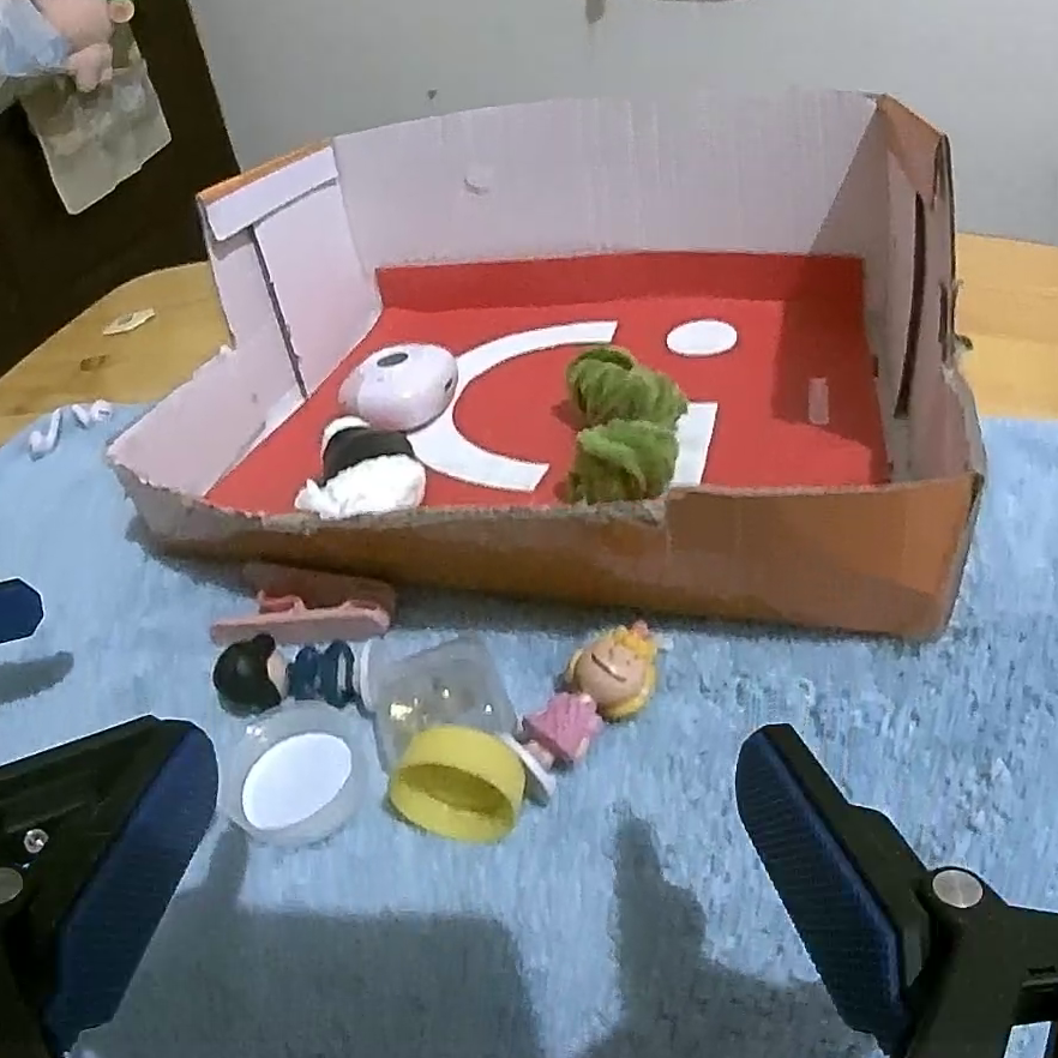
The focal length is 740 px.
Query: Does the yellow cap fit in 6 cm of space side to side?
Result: Yes.
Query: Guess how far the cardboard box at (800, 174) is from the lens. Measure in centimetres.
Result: About 27.8 cm.
